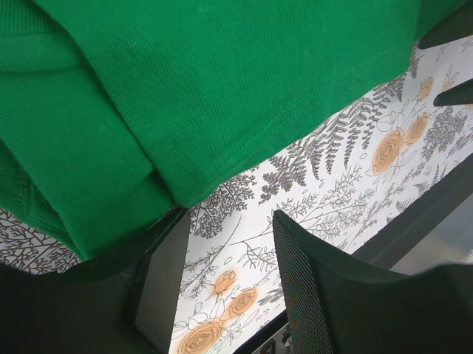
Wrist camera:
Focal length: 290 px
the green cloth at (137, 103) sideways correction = Left: 29 mm
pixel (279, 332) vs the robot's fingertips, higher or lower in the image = Lower
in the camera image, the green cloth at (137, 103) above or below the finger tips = Above
